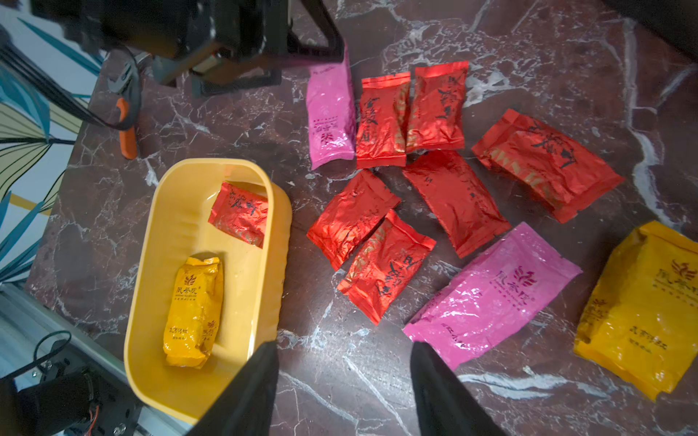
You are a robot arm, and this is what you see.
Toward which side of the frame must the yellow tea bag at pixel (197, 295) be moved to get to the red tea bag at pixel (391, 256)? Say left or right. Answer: Right.
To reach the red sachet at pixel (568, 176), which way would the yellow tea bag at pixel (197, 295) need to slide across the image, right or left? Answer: Right.
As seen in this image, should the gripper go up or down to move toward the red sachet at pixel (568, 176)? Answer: Up.
